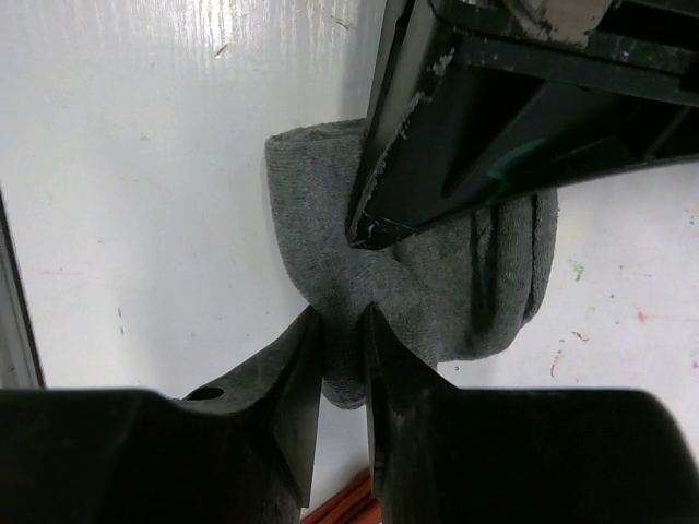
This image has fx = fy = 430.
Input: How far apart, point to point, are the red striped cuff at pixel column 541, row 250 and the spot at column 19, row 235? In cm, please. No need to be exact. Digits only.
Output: Can't see any red striped cuff
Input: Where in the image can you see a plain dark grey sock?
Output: column 459, row 284
